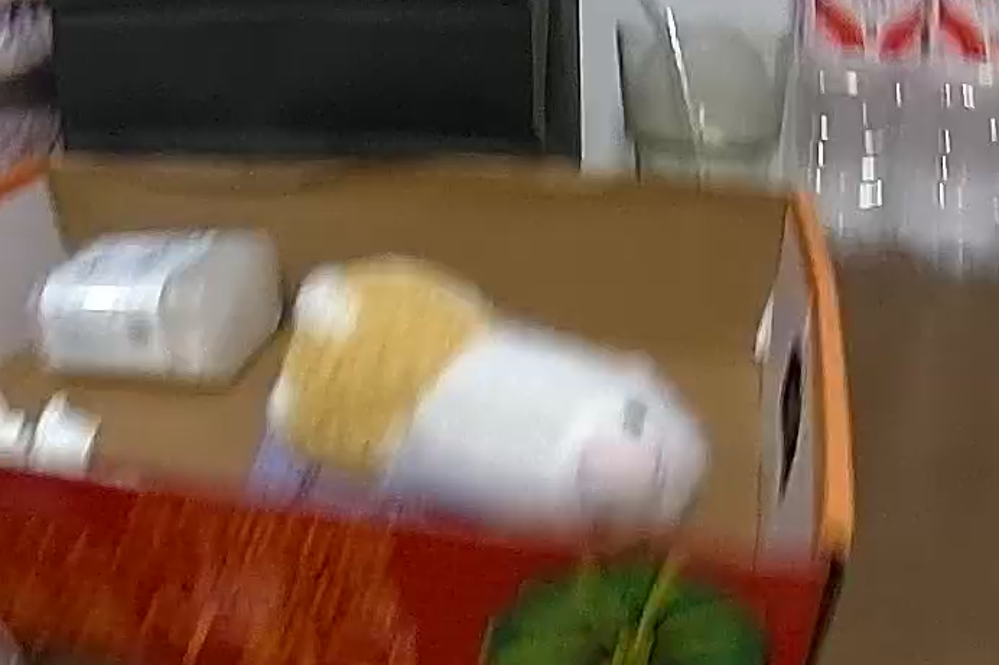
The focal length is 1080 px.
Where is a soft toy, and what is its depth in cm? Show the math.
Location: (406, 387)
Edge pixels: (293, 334), (696, 488)
Size in the image = √((696 − 293)² + (488 − 334)²) = 431 px
True size ≈ 11.5 cm
Depth = focal length × true size ÷ size in the image = 1080 × 11.5 ÷ 431 = 28.8 cm
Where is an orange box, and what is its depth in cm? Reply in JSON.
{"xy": [542, 641], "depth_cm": 21.4}
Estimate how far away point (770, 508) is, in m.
0.292
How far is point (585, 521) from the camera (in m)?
0.269
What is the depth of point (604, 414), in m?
0.273
